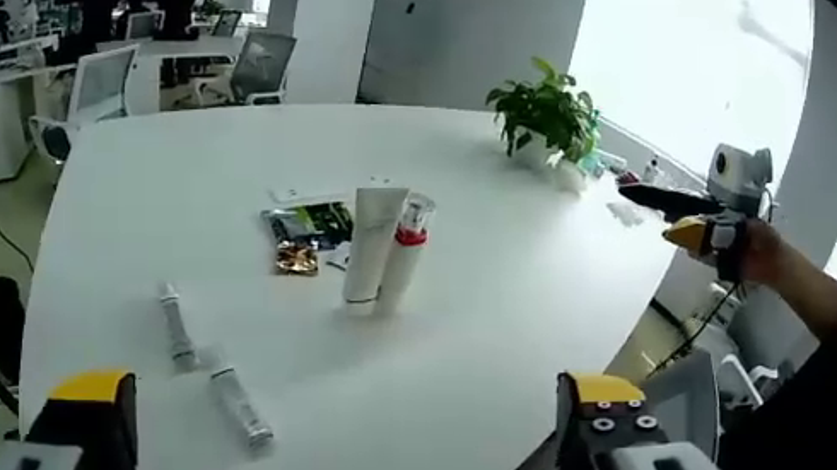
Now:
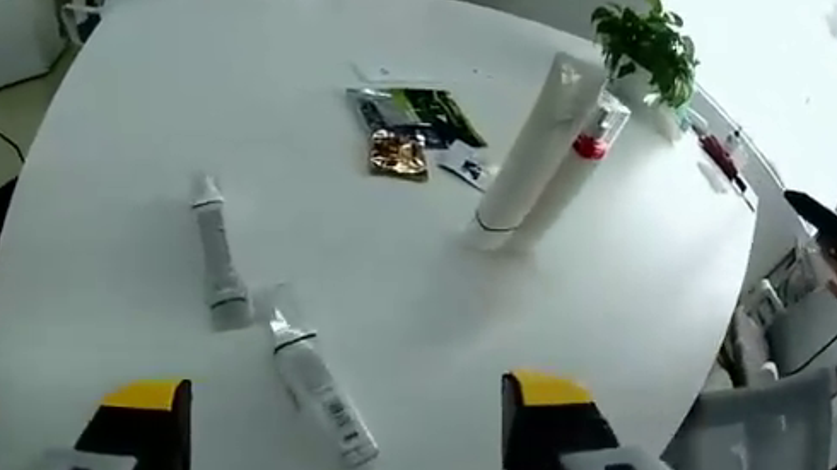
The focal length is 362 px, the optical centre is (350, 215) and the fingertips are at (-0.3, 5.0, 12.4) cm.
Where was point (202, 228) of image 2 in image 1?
[166, 313]
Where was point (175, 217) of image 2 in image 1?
[147, 308]
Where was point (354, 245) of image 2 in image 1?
[263, 320]
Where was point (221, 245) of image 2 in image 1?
[178, 323]
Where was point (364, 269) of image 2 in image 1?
[269, 333]
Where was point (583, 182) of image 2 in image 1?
[415, 262]
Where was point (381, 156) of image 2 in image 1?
[284, 260]
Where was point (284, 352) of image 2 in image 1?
[216, 379]
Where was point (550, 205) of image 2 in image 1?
[397, 281]
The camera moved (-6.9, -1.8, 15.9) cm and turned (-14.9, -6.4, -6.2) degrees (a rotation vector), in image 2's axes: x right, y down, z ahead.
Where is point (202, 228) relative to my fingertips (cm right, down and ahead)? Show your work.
In image 1: (166, 313)
Lens distortion: too large to triangulate
Depth by eye ≈ 24.2 cm
Right of the camera ≈ -10.5 cm
Down from the camera ≈ 0.9 cm
Offset = (right, down, depth) - fingertips = (-10.5, 0.9, 24.2) - (-0.3, 5.0, 12.4) = (-10.2, -4.1, 11.8) cm
Between the fingers? no
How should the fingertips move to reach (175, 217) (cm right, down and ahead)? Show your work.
In image 1: (147, 308)
Lens distortion: too large to triangulate
Depth by eye ≈ 27.6 cm
Right of the camera ≈ -14.6 cm
Down from the camera ≈ 0.2 cm
Offset = (right, down, depth) - fingertips = (-14.6, 0.2, 27.6) - (-0.3, 5.0, 12.4) = (-14.3, -4.8, 15.2) cm
Between the fingers? no
